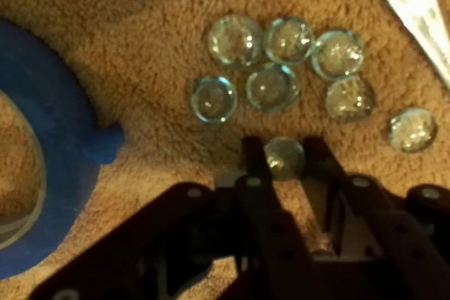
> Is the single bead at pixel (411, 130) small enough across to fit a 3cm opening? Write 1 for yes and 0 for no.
1
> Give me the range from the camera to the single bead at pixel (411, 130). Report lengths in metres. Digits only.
0.163
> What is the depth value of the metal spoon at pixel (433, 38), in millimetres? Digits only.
150
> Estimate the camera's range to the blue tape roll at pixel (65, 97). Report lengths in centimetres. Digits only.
14.8
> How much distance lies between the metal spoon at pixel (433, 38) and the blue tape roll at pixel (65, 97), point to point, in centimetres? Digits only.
13.4
